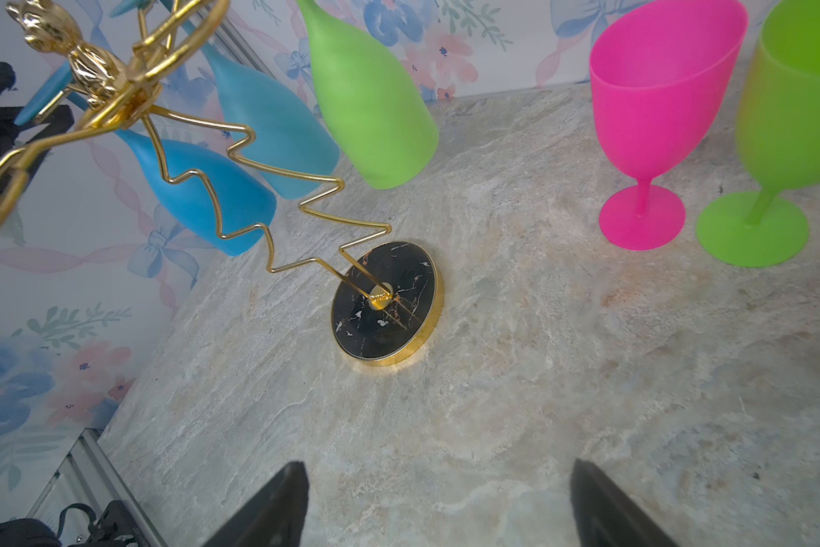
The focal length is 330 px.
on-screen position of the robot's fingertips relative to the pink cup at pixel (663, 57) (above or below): below
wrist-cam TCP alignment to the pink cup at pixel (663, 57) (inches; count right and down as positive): +6.6, -4.9
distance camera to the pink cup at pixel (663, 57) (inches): 9.4
